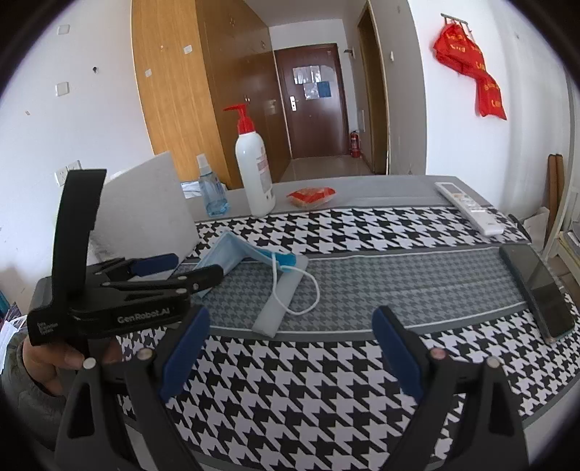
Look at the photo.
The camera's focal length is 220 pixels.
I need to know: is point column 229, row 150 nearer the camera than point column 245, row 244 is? nope
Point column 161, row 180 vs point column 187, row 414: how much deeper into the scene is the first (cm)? 12.8 centimetres
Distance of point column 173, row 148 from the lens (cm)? 133.3 centimetres
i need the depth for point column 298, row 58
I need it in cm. 262.3 centimetres
